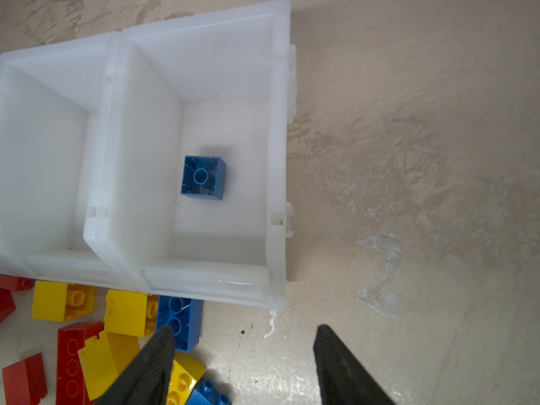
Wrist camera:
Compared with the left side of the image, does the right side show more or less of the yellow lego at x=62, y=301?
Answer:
less
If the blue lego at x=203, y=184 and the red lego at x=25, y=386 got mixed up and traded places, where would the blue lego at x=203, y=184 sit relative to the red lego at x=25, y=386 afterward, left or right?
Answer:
left
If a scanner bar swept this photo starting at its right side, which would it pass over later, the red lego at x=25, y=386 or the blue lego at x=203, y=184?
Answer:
the red lego
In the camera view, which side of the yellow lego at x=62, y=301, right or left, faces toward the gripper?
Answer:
right
